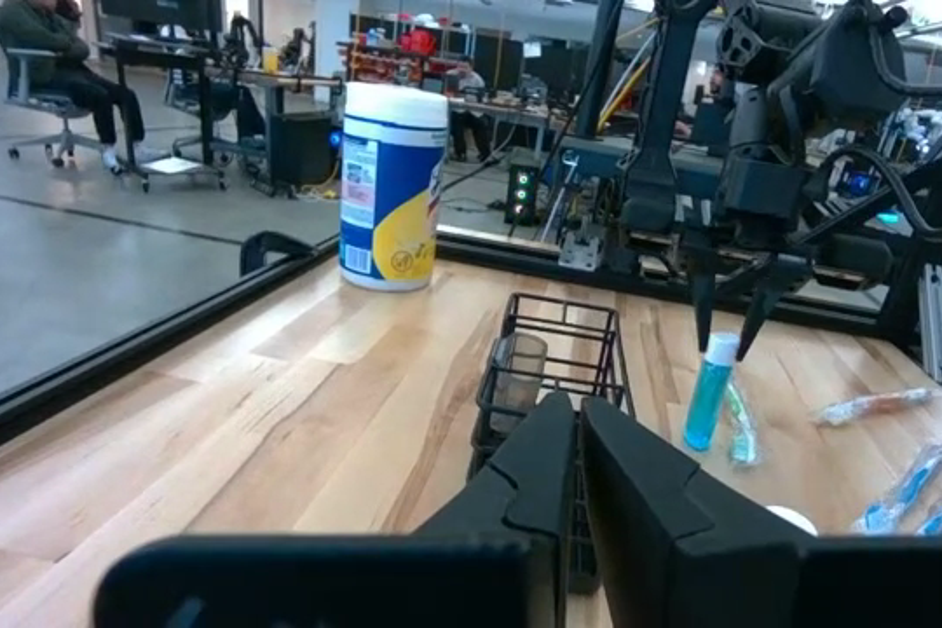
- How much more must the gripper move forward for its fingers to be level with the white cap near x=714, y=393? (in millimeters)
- I'd say 283 millimeters.
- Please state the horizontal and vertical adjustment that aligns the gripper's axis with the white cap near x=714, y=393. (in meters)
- You'd move 0.131 meters right and 0.141 meters down.
